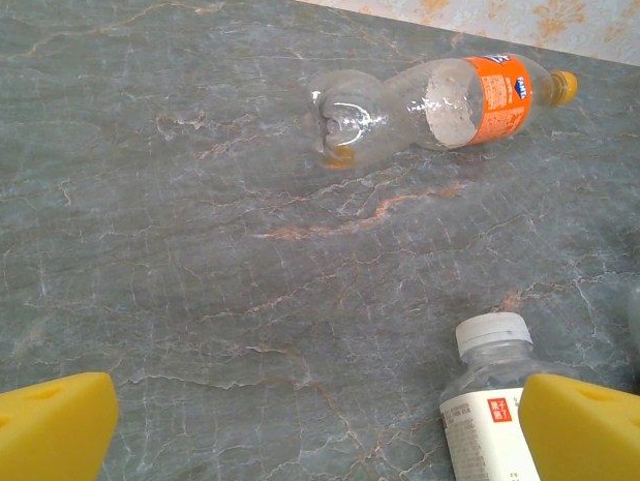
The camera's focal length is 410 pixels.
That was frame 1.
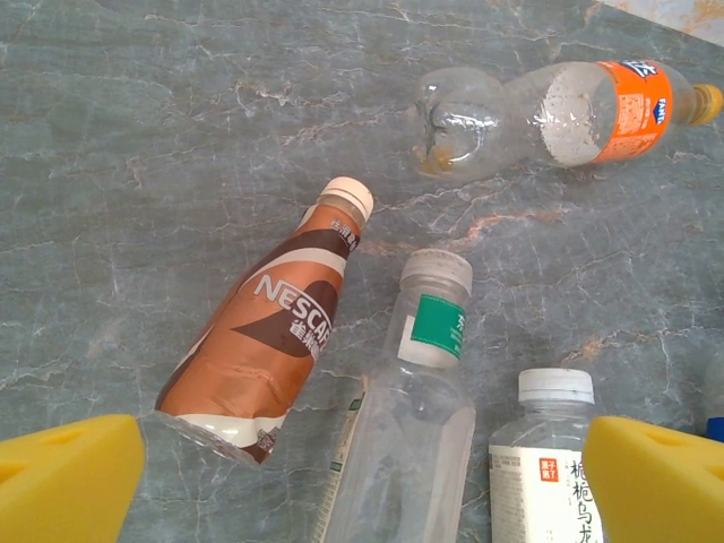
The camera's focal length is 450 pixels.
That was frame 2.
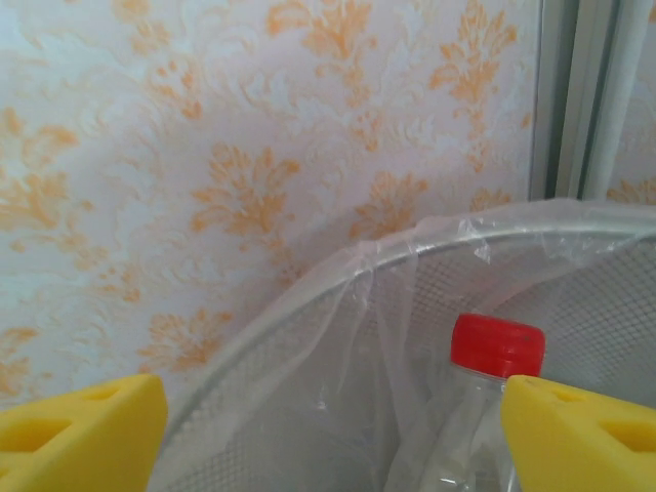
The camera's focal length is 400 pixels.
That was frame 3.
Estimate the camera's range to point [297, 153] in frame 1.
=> 12.9 inches
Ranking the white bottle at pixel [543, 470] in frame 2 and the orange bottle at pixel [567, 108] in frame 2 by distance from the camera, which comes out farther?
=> The orange bottle
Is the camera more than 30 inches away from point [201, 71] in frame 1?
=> Nope
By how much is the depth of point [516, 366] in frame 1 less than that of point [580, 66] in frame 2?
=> 3.0 inches
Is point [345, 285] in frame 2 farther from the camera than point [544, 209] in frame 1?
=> Nope
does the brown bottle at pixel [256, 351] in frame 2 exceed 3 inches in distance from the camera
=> Yep
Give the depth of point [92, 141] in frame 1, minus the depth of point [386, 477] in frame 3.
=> 2.9 inches
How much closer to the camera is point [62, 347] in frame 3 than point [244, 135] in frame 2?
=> 4.3 inches
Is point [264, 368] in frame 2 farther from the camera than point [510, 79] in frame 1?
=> Nope
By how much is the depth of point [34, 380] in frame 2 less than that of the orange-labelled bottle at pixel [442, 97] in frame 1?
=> 3.0 inches
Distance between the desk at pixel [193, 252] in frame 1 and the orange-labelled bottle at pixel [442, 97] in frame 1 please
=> 8.3 inches
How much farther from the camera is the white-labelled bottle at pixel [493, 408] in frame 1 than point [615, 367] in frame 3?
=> 1.1 inches
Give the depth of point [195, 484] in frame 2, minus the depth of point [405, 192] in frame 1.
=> -3.9 inches
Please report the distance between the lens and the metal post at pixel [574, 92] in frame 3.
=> 9.2 inches
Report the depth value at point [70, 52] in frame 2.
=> 11.3 inches
